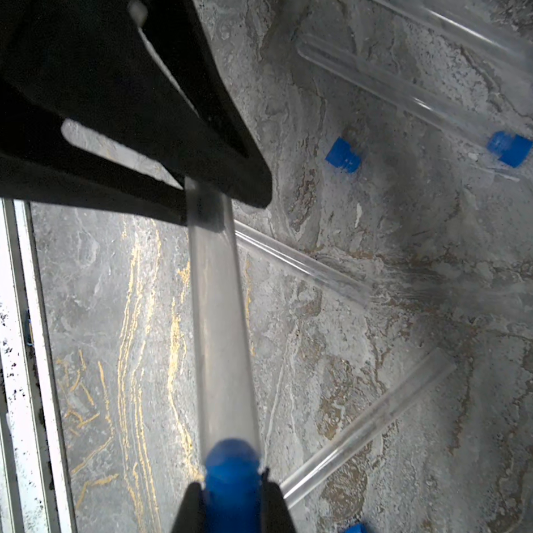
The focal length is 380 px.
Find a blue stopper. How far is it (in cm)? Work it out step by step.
Location: (232, 484)
Endpoints: (205, 499), (260, 500)
Apparent size = √((260 − 205)² + (500 − 499)²) = 55 px
Real size ≈ 1.3 cm
Distance from the camera = focal length × real size / apparent size = 380 × 1.3 / 55 = 9.0 cm
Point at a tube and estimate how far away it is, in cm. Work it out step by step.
Location: (432, 108)
Endpoints: (298, 43), (526, 156)
Apparent size = √((526 − 298)² + (156 − 43)²) = 254 px
Real size ≈ 16.2 cm
Distance from the camera = focal length × real size / apparent size = 380 × 16.2 / 254 = 24.2 cm
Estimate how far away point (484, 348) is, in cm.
23.5
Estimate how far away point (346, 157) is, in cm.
24.7
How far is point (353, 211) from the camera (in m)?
0.25
